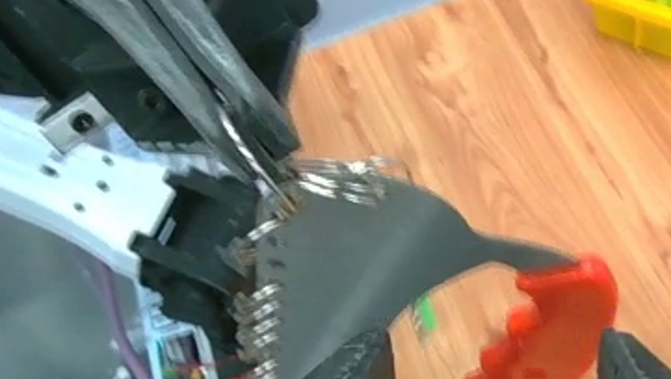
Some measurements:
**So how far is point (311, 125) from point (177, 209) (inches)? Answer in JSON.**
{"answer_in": 9.1}

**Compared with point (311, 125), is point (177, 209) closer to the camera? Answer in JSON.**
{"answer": true}

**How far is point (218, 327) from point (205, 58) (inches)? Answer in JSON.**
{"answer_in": 16.2}

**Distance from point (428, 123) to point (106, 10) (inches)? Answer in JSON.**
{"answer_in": 21.4}

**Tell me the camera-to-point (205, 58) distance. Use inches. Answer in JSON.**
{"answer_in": 6.2}

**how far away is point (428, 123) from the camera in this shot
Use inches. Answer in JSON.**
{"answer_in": 27.3}

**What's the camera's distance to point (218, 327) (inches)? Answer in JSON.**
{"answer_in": 21.6}

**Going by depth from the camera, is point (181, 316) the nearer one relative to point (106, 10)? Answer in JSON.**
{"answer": false}

